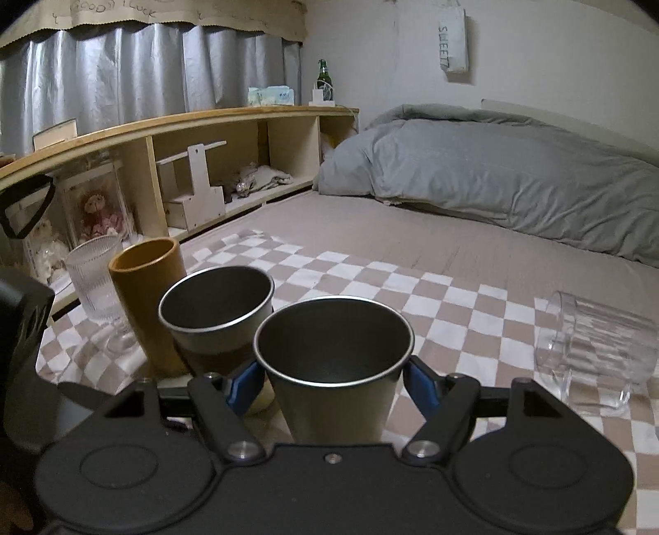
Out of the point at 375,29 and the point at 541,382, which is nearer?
the point at 541,382

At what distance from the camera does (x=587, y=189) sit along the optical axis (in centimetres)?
69.5

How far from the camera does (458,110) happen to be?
1.002 meters

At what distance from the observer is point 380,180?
3.123 feet

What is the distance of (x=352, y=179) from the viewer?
38.63 inches

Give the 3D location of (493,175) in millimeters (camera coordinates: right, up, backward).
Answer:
(481, 335, -808)

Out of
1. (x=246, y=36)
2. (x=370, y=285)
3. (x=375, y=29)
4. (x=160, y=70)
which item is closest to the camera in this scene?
(x=370, y=285)

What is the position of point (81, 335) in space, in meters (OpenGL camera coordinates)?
(-0.378, -0.074, -0.334)

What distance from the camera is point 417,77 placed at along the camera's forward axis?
1074 mm

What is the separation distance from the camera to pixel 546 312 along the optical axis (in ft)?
1.057

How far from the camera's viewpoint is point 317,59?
1.223m

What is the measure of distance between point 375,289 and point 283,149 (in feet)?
3.285

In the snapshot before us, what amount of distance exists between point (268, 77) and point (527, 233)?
121.2 cm

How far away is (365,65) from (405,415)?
1445 mm

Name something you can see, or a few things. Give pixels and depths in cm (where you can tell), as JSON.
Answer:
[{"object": "ribbed glass", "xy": [92, 276]}, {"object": "wooden shelf", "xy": [173, 135]}, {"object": "grey duvet", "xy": [515, 177], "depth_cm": 78.2}, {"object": "clear glass mug", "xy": [597, 353]}]

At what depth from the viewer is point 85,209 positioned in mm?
535

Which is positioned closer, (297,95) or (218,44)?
(218,44)

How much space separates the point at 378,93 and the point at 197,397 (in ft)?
4.751
